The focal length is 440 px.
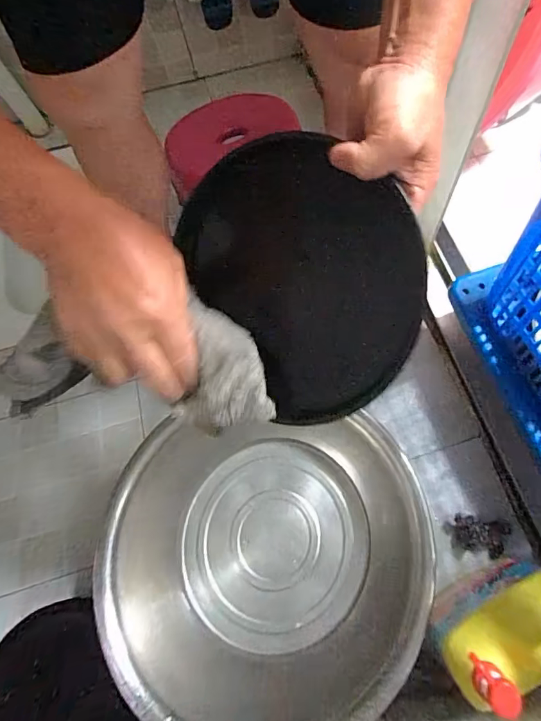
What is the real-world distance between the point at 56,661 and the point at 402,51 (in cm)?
87.5

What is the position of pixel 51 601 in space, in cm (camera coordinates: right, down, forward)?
(-32.8, 35.8, 77.2)

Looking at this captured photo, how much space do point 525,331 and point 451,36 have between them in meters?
0.43

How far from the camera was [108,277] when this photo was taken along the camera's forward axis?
11.93 inches

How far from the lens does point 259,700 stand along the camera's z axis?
27.15 inches

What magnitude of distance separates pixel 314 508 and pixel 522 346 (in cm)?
42.9

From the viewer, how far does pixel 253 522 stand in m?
0.80

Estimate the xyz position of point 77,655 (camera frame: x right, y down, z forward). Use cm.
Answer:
(-27.3, 41.8, 74.1)

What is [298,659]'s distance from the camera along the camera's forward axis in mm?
713

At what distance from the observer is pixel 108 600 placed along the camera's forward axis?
65.7 cm

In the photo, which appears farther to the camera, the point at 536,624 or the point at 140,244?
the point at 536,624

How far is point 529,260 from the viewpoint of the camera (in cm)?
49.5

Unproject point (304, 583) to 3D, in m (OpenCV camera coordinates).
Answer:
(0.060, 0.344, 0.754)

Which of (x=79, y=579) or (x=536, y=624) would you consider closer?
(x=536, y=624)

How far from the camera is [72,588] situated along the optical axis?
78.3 cm

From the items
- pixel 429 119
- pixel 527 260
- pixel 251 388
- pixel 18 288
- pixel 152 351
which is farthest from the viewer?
pixel 18 288

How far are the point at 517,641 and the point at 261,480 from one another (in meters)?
0.43

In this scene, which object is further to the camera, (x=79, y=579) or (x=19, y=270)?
(x=19, y=270)

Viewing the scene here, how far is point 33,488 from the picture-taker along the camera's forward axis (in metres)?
0.85

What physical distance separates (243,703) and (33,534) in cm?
42.3

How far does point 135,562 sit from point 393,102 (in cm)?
69.7

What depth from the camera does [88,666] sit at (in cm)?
73.5

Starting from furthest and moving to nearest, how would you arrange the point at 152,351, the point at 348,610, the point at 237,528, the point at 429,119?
the point at 237,528 → the point at 348,610 → the point at 152,351 → the point at 429,119
